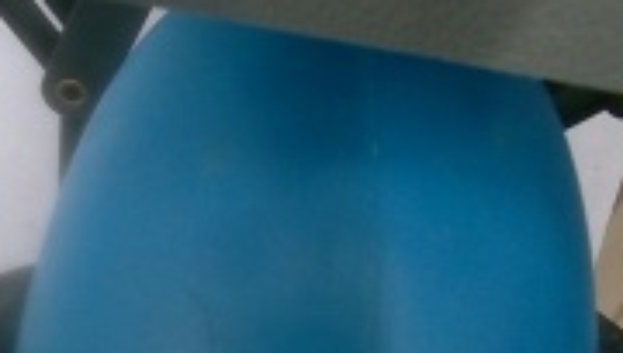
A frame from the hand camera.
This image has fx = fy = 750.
point [333, 254] z distance from camera: 0.068 m.
distance point [164, 167] to point [226, 136]: 0.007 m.
point [230, 171] distance from viewpoint: 0.070 m.
lens-to-point [392, 147] distance: 0.073 m.
camera range to point [358, 226]: 0.069 m.
Euclidean point [392, 147]–point [230, 171]: 0.015 m.
depth reading for point [226, 136]: 0.071 m.
Distance (point [468, 91], point [358, 226]): 0.020 m.
